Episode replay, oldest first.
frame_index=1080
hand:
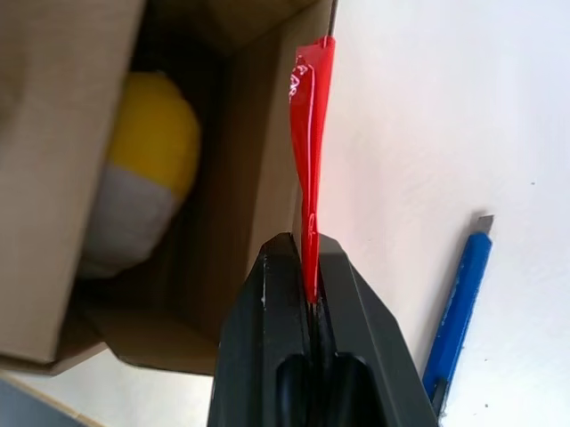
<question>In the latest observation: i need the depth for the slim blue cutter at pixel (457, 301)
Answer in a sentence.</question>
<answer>It's roughly 19 centimetres from the lens.</answer>
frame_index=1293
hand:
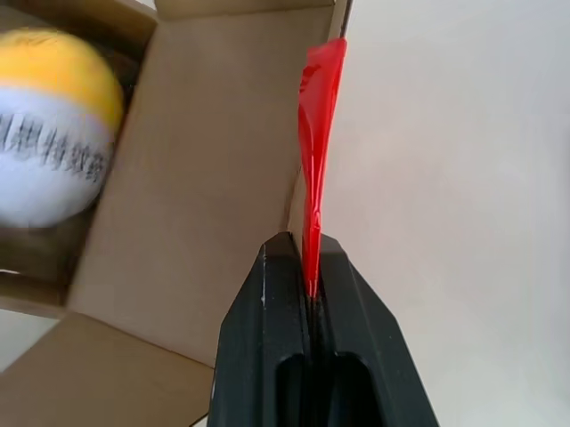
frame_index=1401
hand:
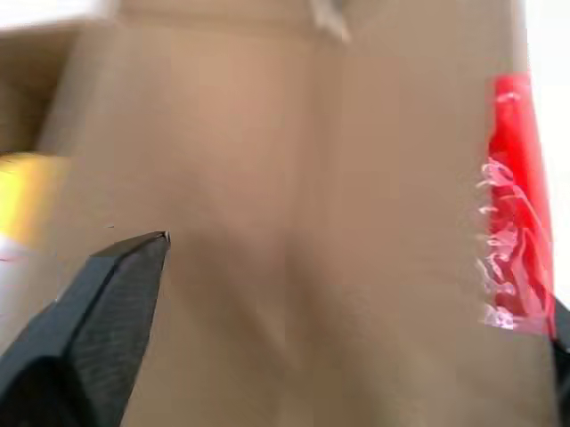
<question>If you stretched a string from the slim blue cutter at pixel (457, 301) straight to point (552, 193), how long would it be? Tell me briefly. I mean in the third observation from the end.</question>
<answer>Just about 9 centimetres.</answer>
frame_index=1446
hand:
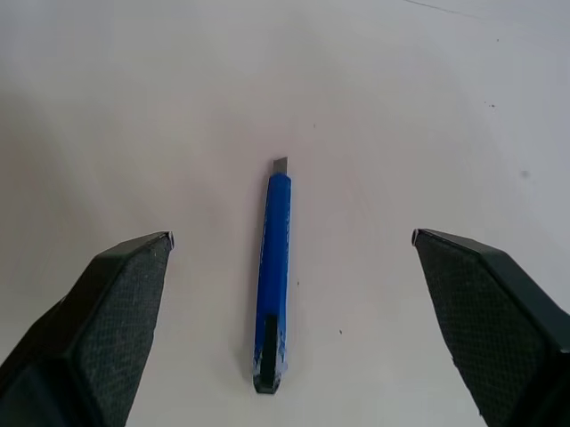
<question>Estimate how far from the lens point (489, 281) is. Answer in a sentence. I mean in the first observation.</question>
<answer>It's roughly 19 centimetres from the lens.</answer>
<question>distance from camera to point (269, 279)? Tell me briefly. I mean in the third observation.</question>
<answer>Estimated at 12 centimetres.</answer>
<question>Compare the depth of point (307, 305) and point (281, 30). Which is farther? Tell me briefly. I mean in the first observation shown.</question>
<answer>Looks like point (281, 30).</answer>
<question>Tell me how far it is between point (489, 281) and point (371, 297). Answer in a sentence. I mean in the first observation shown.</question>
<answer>I get 16 centimetres.</answer>
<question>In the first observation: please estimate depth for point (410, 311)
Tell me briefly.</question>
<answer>Maybe 19 centimetres.</answer>
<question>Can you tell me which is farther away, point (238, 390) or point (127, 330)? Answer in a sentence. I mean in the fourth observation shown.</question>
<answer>Point (238, 390) is deeper.</answer>
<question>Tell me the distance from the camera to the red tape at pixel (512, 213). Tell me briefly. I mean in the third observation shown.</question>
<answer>7 centimetres.</answer>
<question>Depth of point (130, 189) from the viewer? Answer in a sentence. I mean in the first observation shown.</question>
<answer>I'd estimate 13 centimetres.</answer>
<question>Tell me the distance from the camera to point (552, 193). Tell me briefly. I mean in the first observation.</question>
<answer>Roughly 20 centimetres from the viewpoint.</answer>
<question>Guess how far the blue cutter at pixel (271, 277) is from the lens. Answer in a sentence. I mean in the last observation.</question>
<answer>It's 18 centimetres away.</answer>
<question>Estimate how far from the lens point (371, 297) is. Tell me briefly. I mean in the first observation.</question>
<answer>Looks like 7 centimetres.</answer>
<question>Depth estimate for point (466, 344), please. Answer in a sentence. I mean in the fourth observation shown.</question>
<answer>Its depth is about 8 centimetres.</answer>
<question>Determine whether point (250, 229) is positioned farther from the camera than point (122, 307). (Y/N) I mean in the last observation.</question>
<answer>Y.</answer>
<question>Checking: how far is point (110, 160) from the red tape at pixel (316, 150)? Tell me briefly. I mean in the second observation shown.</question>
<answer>Close to 13 centimetres.</answer>
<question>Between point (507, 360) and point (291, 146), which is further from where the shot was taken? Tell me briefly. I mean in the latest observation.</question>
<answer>Point (291, 146), I'd say.</answer>
